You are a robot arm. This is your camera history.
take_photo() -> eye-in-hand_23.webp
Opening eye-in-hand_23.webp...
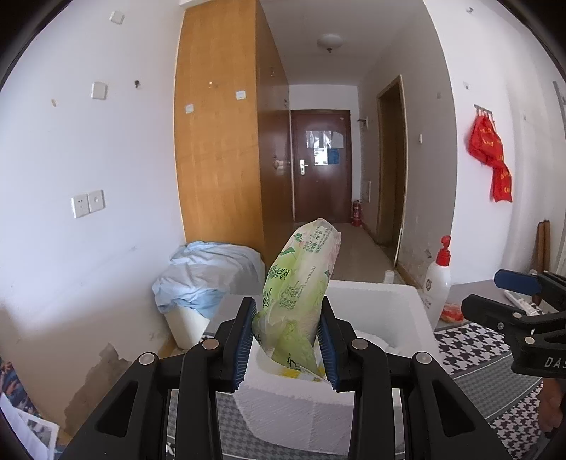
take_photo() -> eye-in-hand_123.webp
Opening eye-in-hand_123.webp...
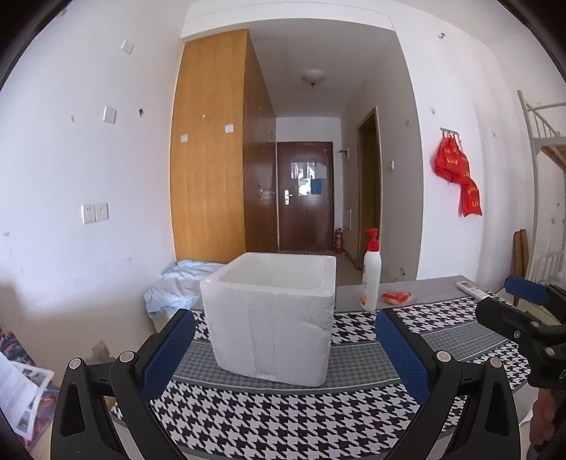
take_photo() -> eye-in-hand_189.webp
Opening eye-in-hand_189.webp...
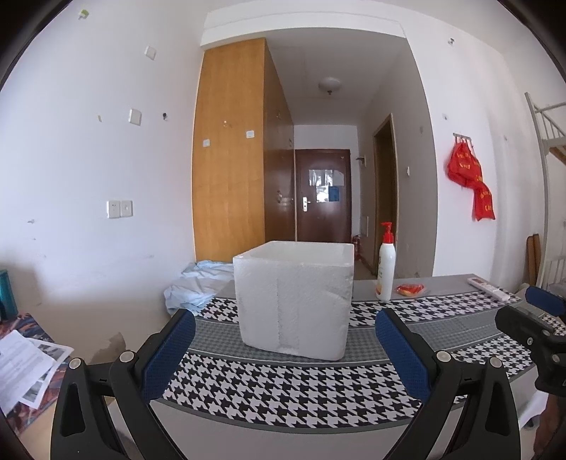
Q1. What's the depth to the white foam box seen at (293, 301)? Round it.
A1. 0.3 metres

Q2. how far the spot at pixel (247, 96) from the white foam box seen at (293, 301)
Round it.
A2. 1.7 metres

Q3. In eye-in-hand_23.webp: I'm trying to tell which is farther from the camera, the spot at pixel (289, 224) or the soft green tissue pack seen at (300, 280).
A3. the spot at pixel (289, 224)

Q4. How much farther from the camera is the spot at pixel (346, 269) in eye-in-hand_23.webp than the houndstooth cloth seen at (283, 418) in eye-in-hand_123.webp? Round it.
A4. 2.0 metres

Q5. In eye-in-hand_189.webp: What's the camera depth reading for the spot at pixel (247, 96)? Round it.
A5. 1.4 metres

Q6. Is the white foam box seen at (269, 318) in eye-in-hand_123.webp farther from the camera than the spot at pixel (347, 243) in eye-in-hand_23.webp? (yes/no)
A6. no

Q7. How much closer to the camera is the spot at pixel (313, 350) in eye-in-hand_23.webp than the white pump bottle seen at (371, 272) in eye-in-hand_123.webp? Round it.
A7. 0.4 metres

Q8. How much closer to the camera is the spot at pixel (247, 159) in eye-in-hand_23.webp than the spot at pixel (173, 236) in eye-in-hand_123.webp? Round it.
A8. 0.3 metres

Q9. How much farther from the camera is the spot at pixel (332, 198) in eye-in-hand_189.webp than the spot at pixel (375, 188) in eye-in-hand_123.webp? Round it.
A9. 1.2 metres

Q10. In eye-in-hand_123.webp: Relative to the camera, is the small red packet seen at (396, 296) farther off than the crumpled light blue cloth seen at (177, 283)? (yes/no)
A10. no

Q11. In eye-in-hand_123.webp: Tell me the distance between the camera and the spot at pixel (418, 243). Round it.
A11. 1.4 metres

